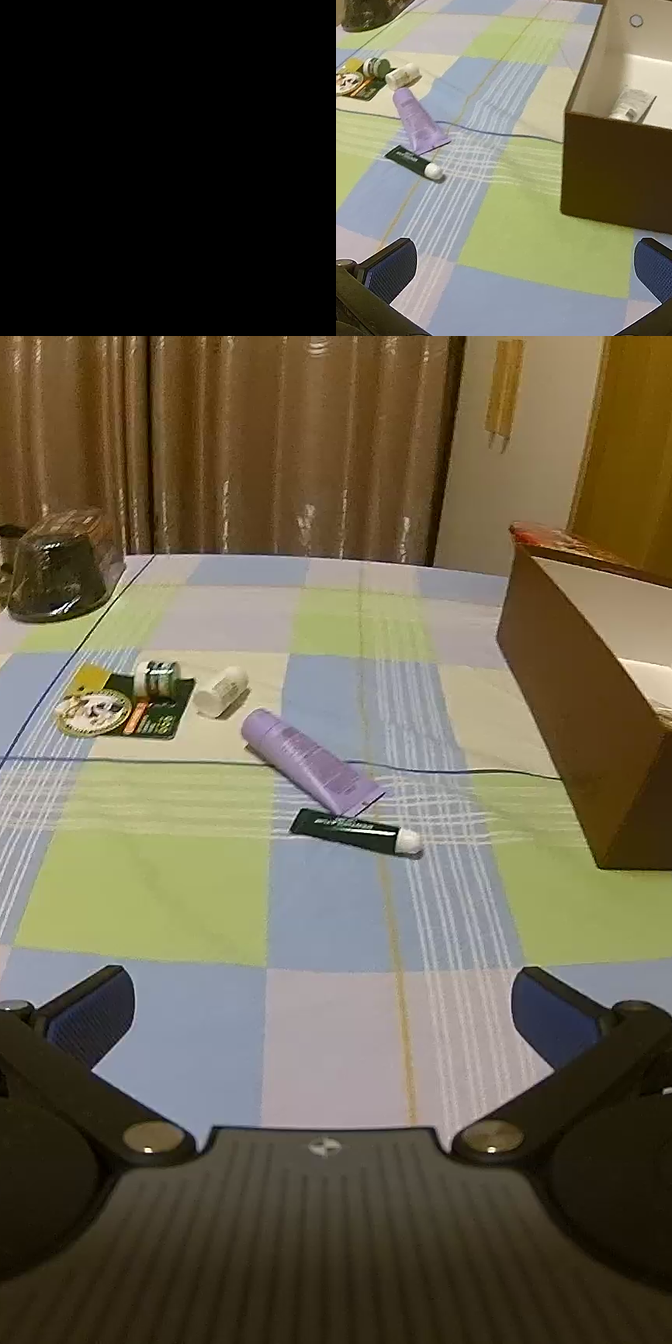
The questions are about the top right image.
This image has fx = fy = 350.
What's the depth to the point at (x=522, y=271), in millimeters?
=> It's 285 millimeters away.
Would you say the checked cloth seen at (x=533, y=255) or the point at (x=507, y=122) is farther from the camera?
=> The point at (x=507, y=122) is further away.
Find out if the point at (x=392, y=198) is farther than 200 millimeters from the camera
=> yep
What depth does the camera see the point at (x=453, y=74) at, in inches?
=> It's roughly 20 inches from the lens.
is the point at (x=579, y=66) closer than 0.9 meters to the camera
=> yep
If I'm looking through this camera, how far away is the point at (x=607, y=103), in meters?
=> Around 0.43 meters.
